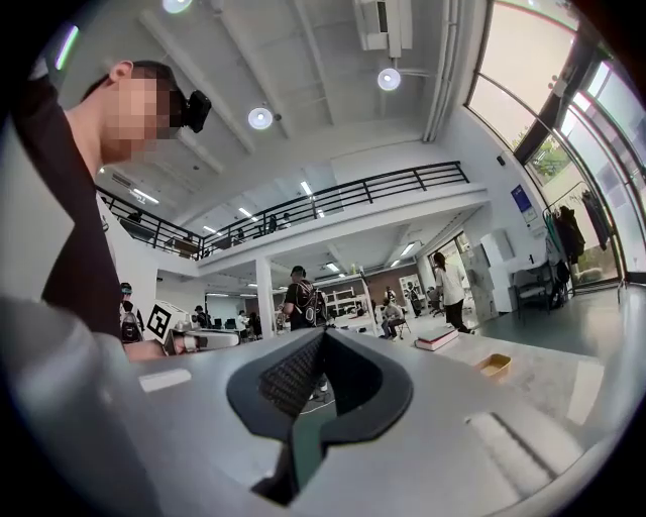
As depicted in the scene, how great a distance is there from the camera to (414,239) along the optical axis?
4588mm

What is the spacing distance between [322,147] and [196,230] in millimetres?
7568

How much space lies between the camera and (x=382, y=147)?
3.540 metres

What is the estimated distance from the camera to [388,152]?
345.6 centimetres

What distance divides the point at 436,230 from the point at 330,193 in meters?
3.570

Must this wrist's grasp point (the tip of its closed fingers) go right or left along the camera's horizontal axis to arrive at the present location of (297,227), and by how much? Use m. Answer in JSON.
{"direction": "left", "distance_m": 0.599}

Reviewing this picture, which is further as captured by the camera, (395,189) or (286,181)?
(286,181)

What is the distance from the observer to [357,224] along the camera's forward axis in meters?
2.827

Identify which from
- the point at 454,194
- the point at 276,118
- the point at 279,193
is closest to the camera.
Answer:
the point at 454,194

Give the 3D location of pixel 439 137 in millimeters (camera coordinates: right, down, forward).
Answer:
(3127, -3228, 3034)

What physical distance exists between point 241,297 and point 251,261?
13.191ft

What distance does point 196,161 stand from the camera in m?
3.402

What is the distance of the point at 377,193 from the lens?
314.0 cm

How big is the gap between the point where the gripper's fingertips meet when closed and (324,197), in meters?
3.743

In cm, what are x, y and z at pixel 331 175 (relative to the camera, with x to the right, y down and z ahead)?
(16.5, -291.8, 528.2)

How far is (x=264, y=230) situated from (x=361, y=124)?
4161 mm

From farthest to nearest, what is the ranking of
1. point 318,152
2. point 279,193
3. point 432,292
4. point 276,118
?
point 279,193 > point 432,292 > point 318,152 > point 276,118

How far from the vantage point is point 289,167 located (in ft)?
13.017

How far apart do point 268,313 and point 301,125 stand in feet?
16.939

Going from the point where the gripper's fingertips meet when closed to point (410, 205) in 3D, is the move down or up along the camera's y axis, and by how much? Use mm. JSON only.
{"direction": "up", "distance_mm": 987}

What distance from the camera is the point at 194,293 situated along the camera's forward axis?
4.283 meters

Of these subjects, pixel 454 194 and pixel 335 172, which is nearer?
pixel 454 194

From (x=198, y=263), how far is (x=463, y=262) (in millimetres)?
7404

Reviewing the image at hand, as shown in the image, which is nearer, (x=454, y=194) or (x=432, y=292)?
(x=454, y=194)

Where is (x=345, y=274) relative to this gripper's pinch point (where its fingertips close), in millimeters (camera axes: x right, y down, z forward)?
(755, 766, 5940)

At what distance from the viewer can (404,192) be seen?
9.827ft

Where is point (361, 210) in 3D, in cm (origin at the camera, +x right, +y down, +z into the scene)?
(66.1, -82.4, 280.1)
